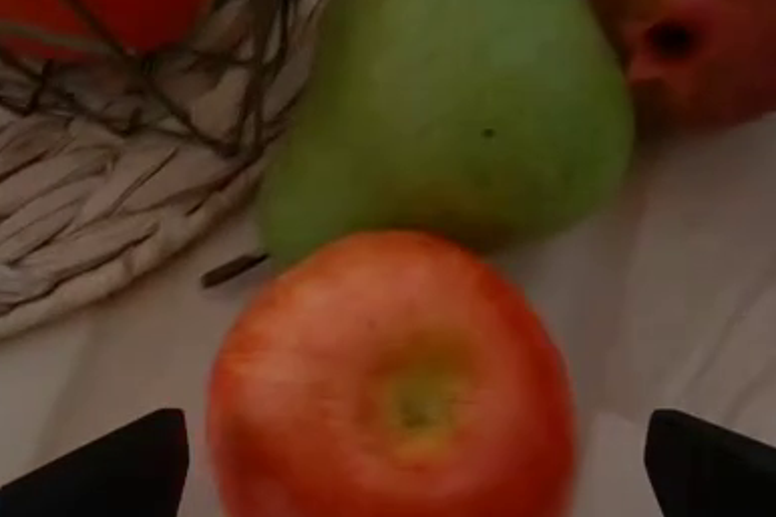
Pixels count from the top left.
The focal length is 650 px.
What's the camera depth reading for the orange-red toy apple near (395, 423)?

109 millimeters

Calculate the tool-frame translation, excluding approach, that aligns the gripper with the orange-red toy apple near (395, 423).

6 millimeters to the left, then 3 millimeters up

